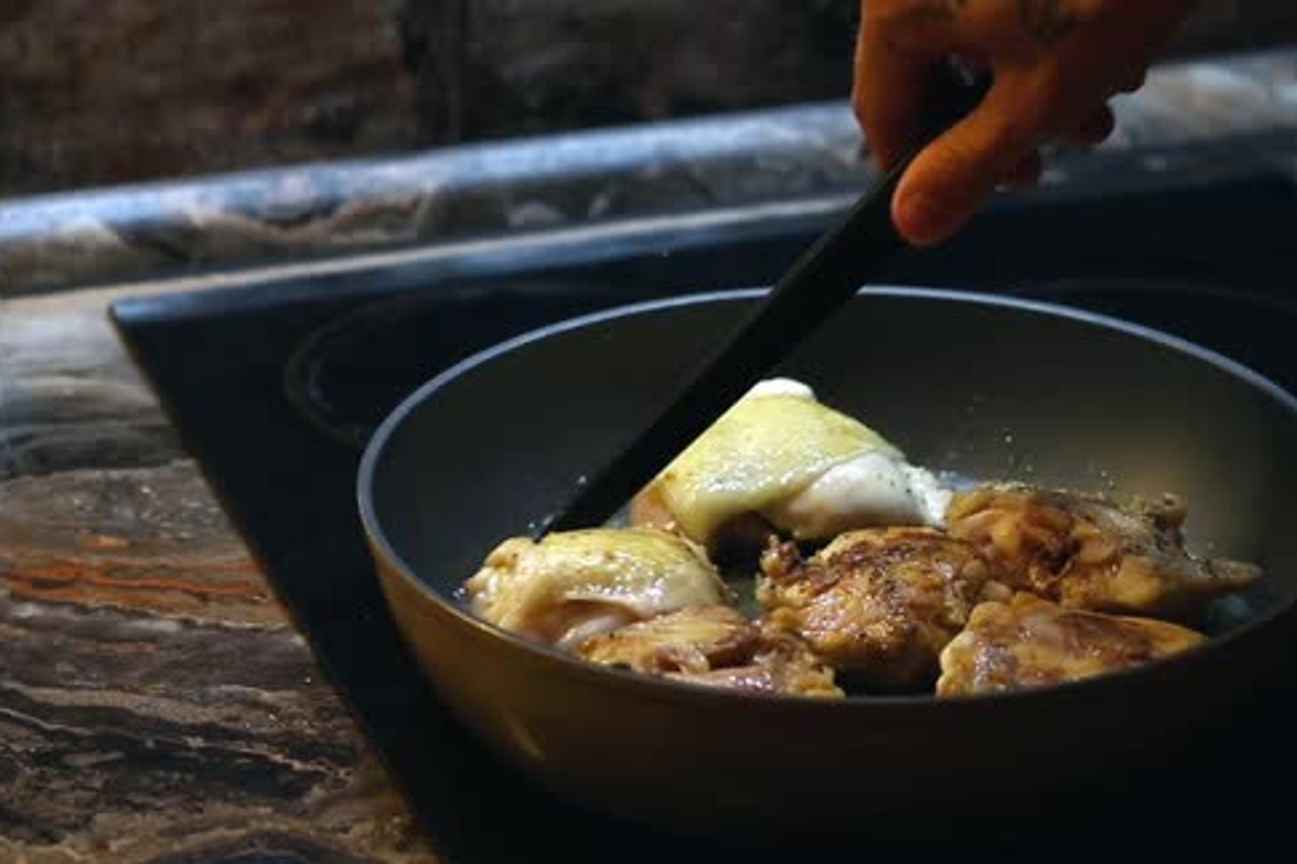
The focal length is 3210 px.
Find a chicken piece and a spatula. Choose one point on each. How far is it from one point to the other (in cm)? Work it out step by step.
Chicken piece: pixel (784, 477), depth ≈ 100.8 cm
Spatula: pixel (768, 325), depth ≈ 92.9 cm
Gap across the image ≈ 4.6 cm
Depth gap = 100.8 − 92.9 = 7.9 cm
Distance = √(gap across the image² + depth gap²) = √(4.6² + 7.9²) = 9.1 cm
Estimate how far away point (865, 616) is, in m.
0.92
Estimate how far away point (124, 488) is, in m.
1.11
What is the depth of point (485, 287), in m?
1.29
